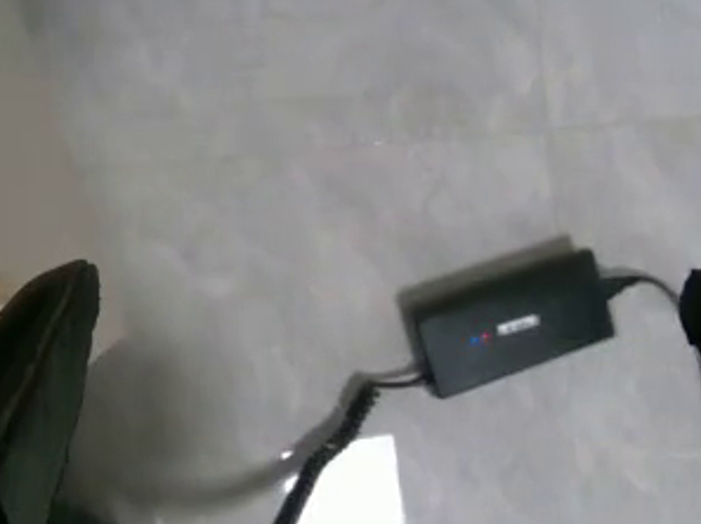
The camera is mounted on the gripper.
From end to end, how long is the black adapter box (centimeters)?

20.0

Is the black adapter box small enough across to fit a 4 cm opening? Return a boolean.

False

